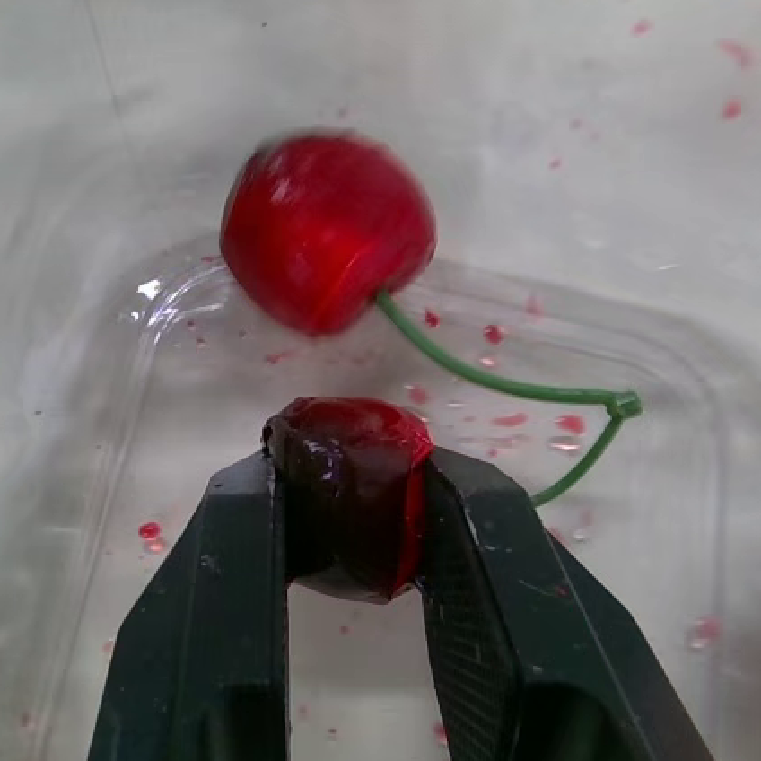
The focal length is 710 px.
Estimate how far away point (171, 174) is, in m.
0.135
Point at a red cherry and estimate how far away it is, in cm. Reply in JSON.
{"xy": [327, 223], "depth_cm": 10.8}
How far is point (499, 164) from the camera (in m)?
0.135
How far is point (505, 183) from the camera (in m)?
0.134
